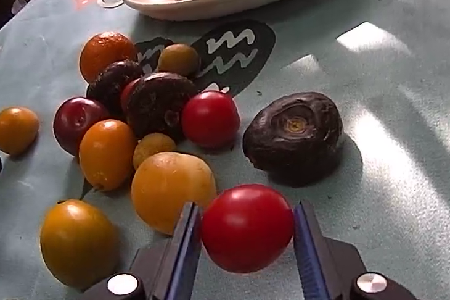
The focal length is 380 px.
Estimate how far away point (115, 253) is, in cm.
15.5
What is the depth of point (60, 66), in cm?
35.2
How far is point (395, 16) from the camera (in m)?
0.23
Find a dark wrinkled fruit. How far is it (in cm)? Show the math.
Position in the image: (293, 137)
Opposite edges: (248, 126), (339, 146)
Apparent size = √((339 - 248)² + (146 - 126)²) = 93 px
True size ≈ 4.3 cm
Distance = focal length × true size / apparent size = 380 × 4.3 / 93 = 17.6 cm
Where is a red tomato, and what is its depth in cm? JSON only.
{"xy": [247, 227], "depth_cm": 10.8}
